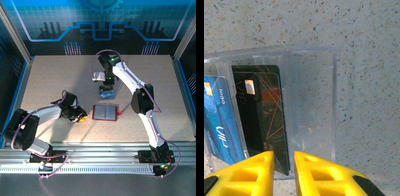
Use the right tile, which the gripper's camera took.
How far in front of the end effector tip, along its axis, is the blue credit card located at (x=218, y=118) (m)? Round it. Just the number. 0.04
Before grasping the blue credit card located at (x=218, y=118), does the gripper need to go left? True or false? true
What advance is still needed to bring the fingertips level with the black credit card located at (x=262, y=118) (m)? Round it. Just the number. 0.03
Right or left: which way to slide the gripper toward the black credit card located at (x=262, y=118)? left
